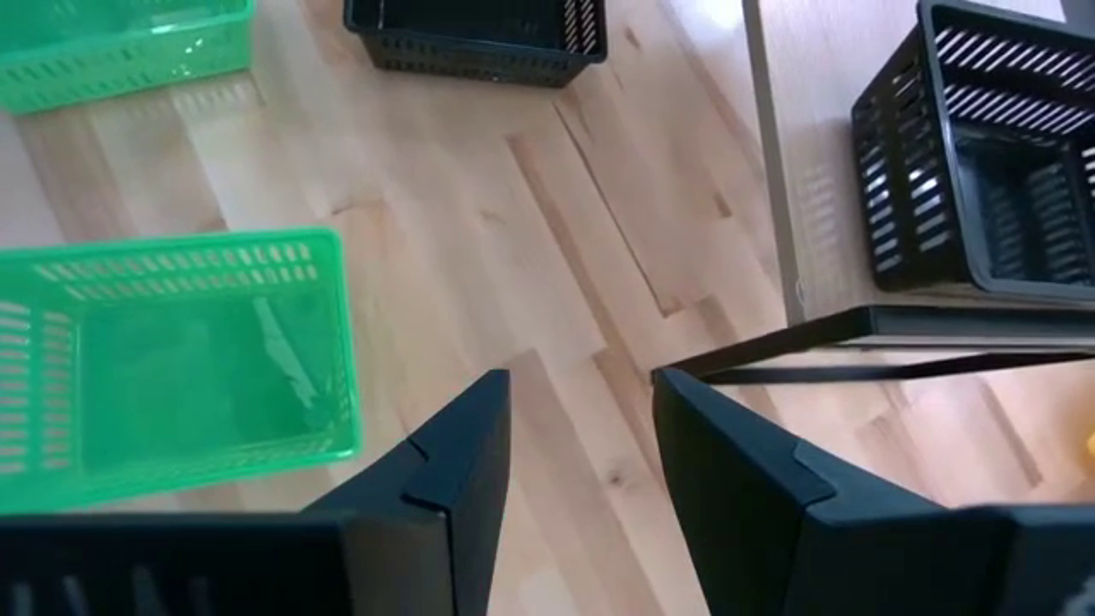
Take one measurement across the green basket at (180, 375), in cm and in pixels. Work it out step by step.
True span ≈ 11.4 cm
Edges: (160, 239), (182, 488)
Span in pixels = √((182 − 160)² + (488 − 239)²) = 250 px
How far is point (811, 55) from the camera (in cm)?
25.3
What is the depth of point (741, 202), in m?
0.40
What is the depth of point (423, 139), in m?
0.36
